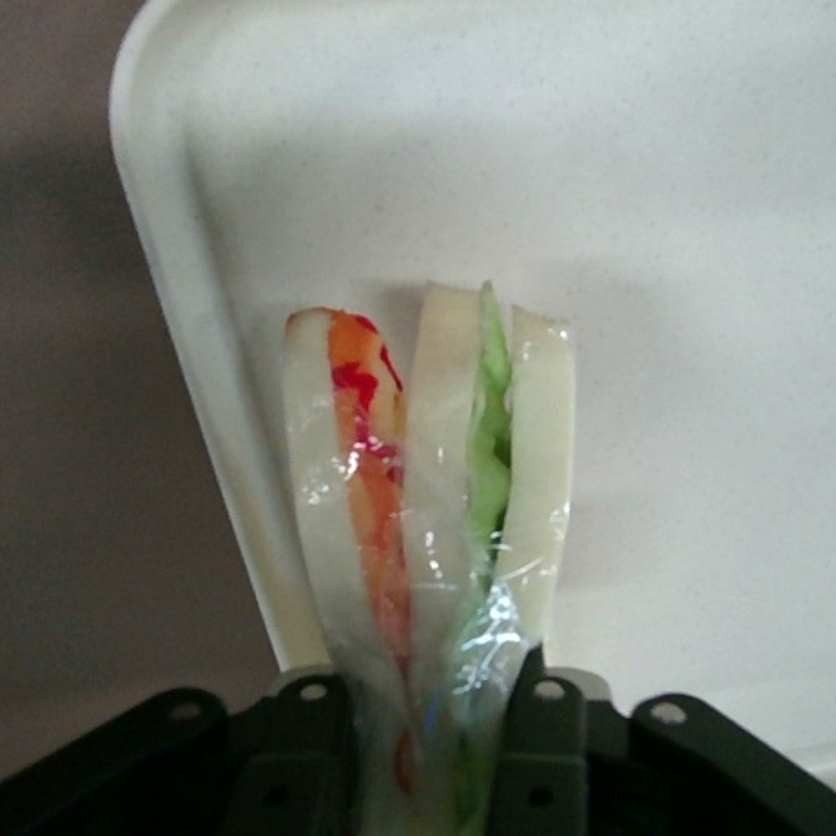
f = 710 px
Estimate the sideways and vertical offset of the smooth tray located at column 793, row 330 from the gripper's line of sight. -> Right 8.6 cm, up 6.9 cm
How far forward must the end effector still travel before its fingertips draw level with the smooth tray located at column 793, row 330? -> 2.9 cm
